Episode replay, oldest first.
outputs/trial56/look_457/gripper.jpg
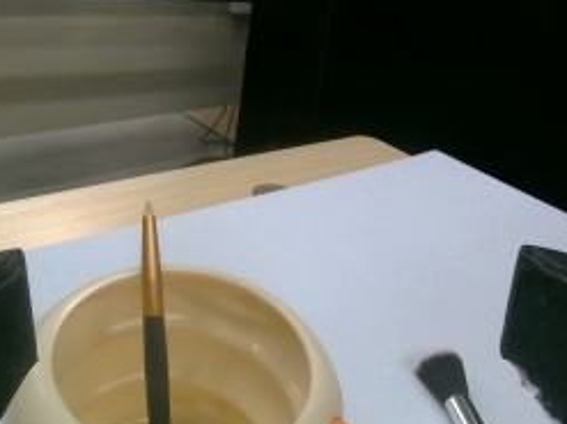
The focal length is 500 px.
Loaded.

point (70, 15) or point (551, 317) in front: point (551, 317)
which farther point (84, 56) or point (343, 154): point (84, 56)
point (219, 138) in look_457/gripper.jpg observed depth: 2.10 m
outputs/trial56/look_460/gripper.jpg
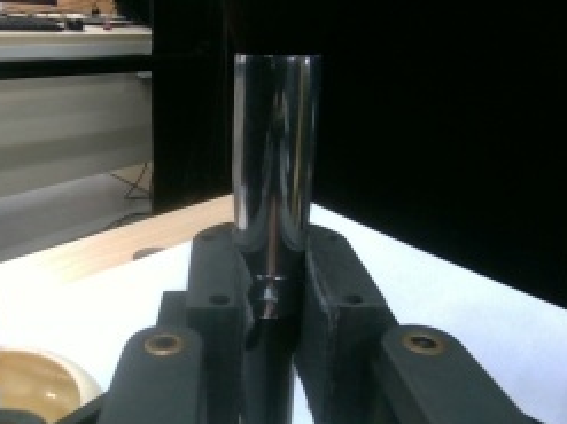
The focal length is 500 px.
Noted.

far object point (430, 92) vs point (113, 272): point (430, 92)
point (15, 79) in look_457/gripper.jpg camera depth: 1.29 m
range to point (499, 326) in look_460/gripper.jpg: 0.49 m
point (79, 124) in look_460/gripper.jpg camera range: 1.64 m
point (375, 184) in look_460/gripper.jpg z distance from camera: 1.23 m
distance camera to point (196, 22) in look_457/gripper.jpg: 1.65 m
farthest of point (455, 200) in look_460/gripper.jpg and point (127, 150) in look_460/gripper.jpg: point (127, 150) in look_460/gripper.jpg
